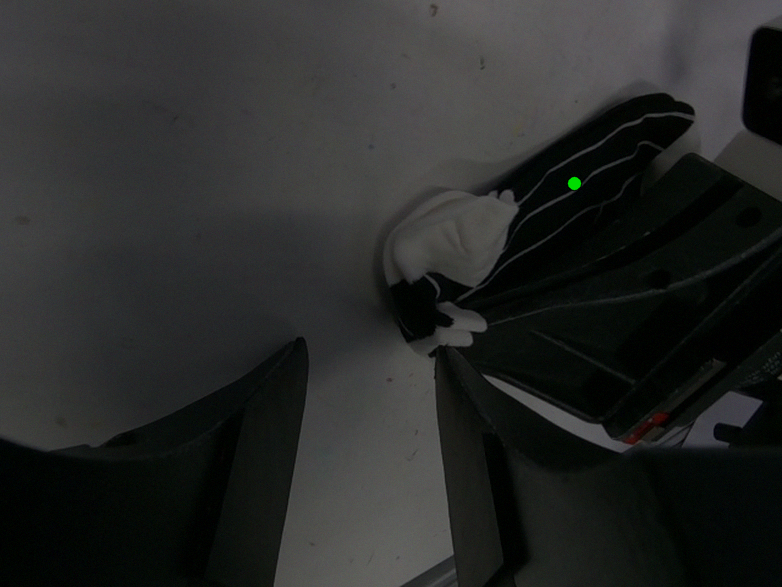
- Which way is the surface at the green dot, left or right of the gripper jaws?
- right
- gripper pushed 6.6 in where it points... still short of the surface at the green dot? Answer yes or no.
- no
